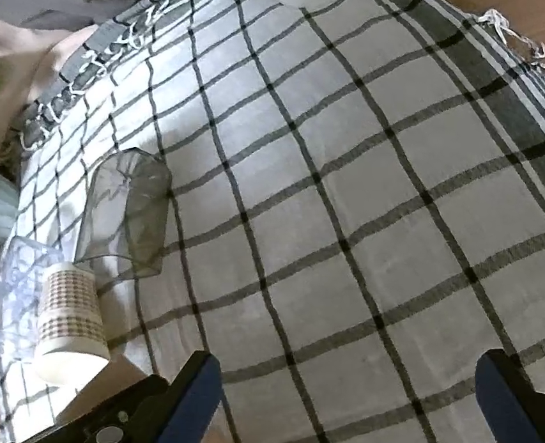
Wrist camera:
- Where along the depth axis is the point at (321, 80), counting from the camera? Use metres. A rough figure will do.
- 0.29 metres.
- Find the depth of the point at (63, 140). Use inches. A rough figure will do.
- 19 inches.
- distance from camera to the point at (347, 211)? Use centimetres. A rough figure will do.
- 24 centimetres.
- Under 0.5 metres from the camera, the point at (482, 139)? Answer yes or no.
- Yes.
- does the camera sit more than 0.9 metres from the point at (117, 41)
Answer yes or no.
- No.
